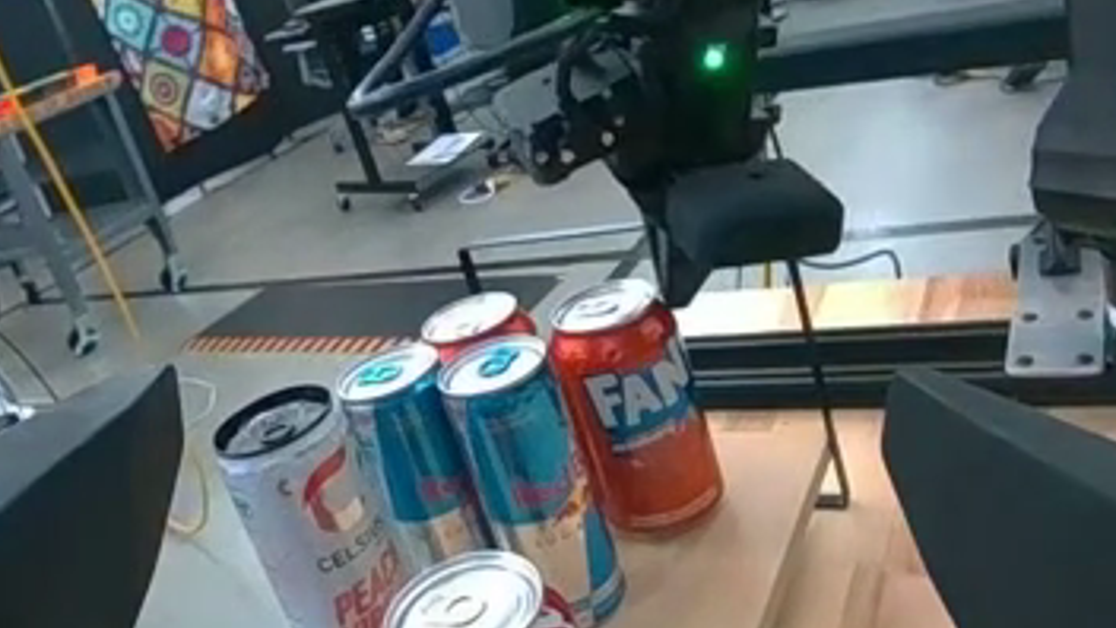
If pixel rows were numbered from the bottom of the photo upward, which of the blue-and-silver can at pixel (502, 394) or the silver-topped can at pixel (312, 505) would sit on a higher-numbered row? the blue-and-silver can
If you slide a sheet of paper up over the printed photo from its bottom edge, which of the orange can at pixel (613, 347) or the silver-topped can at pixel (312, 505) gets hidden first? the silver-topped can
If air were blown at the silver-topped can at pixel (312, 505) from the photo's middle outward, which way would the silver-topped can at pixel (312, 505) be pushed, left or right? left
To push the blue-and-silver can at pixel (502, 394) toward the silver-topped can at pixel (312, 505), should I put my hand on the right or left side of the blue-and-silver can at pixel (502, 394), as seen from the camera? right
